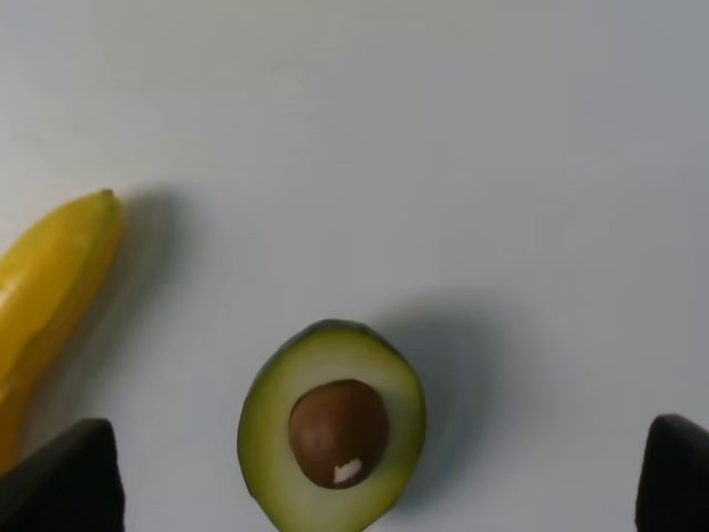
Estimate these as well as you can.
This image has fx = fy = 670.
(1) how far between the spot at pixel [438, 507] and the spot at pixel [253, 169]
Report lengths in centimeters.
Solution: About 14.7 cm, straight-line.
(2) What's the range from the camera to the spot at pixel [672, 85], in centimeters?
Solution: The spot at pixel [672, 85] sits about 22.9 cm away.
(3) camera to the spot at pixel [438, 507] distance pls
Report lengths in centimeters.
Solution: The camera is 25.8 cm from the spot at pixel [438, 507].
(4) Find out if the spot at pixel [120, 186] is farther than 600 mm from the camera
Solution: No.
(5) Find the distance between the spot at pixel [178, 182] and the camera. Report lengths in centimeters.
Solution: Close to 24.9 cm.
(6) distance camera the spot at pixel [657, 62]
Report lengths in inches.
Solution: Estimated at 9.0 in.
